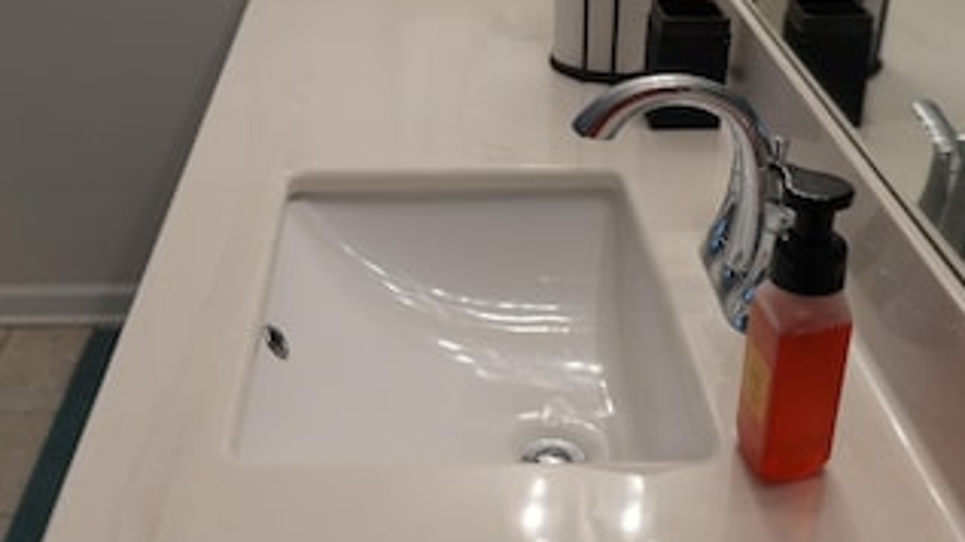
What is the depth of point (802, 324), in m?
0.726
